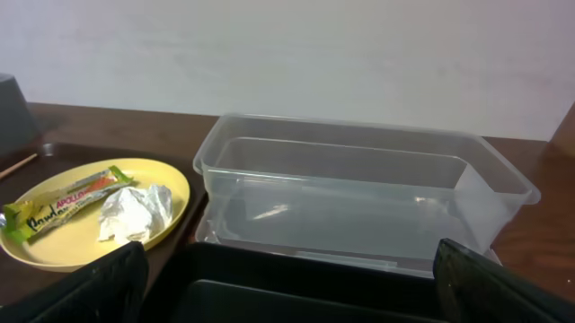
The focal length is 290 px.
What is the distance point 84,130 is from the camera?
0.528 meters

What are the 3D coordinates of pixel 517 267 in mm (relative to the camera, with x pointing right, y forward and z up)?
(253, 314, -117)

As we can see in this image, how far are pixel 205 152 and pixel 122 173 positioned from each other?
0.182m

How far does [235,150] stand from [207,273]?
0.152 m

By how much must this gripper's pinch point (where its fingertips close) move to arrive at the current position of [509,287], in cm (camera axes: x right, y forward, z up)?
(4.9, -3.2, 0.7)

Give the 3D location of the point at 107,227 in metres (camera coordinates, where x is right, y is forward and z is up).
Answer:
(-0.185, 0.301, -0.070)

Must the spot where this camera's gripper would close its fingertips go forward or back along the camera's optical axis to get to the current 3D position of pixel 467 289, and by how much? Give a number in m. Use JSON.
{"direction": "back", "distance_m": 0.020}

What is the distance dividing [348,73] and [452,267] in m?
0.529

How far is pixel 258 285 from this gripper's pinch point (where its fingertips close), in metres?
0.195

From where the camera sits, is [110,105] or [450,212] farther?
[110,105]

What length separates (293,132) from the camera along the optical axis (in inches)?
14.68

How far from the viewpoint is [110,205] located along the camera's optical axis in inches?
11.49

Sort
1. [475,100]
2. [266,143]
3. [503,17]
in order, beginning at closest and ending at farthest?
[266,143] < [503,17] < [475,100]

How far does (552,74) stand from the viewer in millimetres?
549

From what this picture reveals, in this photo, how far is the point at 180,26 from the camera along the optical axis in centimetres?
53.6

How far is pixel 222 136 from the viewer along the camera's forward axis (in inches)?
13.16

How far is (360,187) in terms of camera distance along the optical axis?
264mm

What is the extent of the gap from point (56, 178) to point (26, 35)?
0.390 m

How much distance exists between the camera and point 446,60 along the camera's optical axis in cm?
54.4

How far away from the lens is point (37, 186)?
34.4 cm

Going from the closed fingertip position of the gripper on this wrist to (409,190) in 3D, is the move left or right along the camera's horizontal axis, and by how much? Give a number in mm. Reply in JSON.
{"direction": "right", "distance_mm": 112}

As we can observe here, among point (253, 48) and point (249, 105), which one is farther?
point (249, 105)

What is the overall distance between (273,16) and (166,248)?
0.426m

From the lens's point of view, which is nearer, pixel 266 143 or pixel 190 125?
pixel 266 143

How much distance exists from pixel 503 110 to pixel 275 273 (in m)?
0.596

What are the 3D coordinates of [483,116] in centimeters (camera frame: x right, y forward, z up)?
(41.2, 59.8, 9.1)

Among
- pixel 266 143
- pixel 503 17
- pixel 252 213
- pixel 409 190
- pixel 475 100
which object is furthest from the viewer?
pixel 475 100
